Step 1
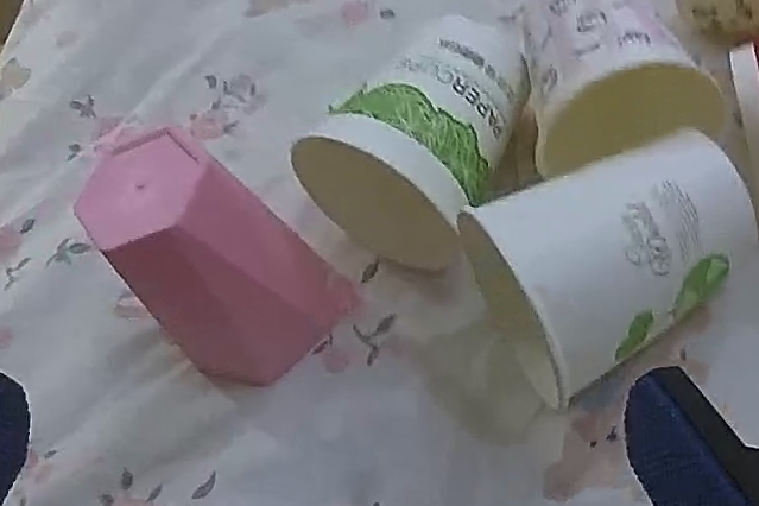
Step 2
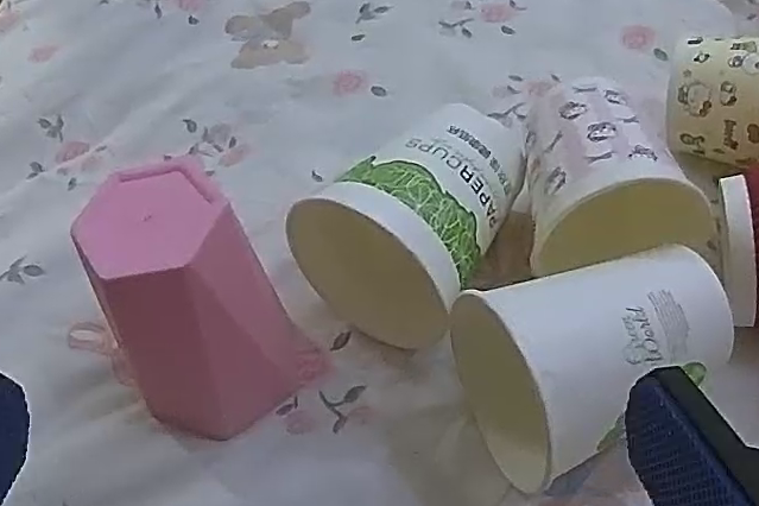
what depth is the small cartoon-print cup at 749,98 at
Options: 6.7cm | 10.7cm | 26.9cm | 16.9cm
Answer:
26.9cm
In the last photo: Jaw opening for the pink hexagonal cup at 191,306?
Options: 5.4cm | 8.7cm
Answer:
5.4cm
